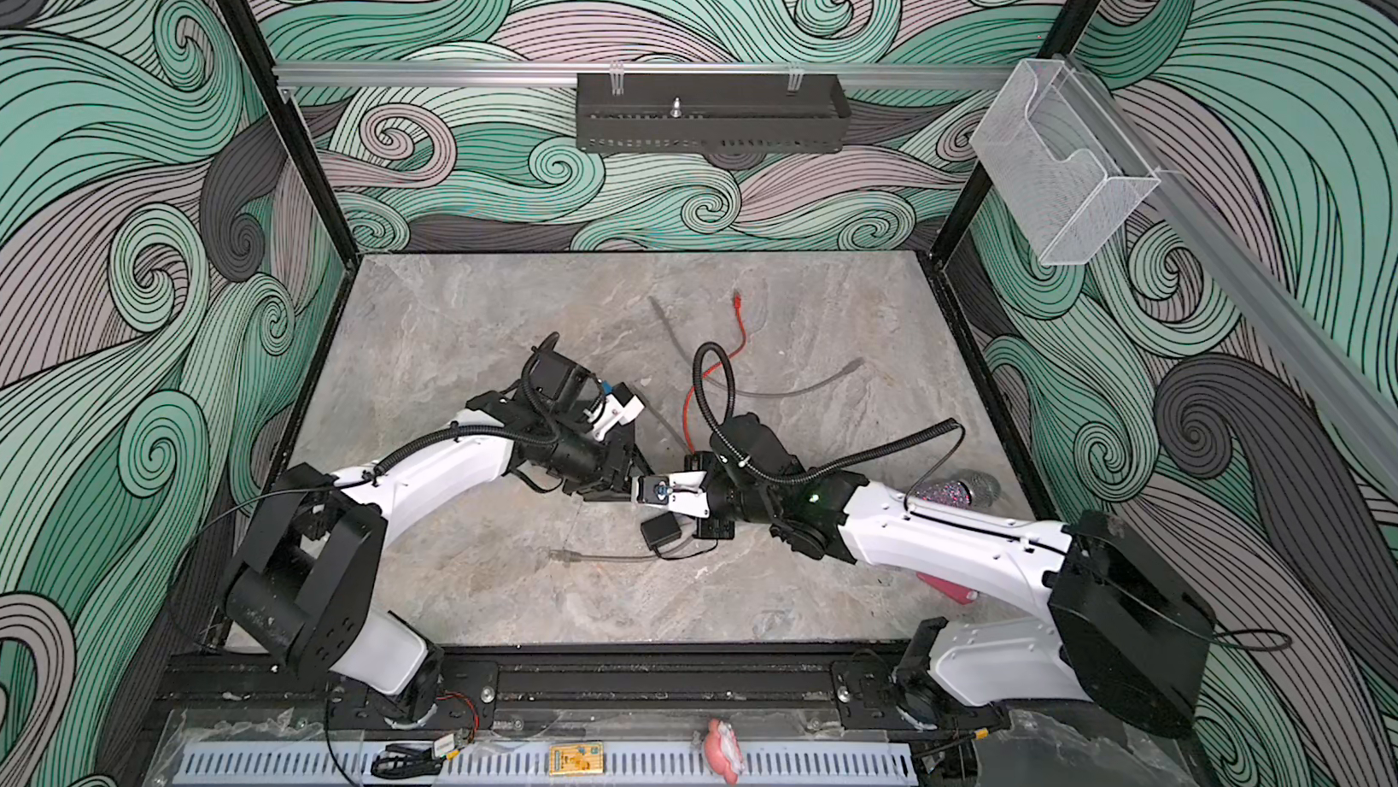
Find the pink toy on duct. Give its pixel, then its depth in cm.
(724, 750), 66.8 cm
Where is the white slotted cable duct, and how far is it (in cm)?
(201, 762), 70.7 cm
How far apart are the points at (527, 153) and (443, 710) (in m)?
0.85
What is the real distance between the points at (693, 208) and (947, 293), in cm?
54.5
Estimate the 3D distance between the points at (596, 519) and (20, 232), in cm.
72.2
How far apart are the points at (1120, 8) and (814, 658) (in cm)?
96.4
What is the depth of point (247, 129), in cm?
95.2
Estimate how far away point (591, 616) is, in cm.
81.0
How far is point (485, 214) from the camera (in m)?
1.26
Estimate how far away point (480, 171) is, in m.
1.16
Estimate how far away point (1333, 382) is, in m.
0.57
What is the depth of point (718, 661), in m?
0.78
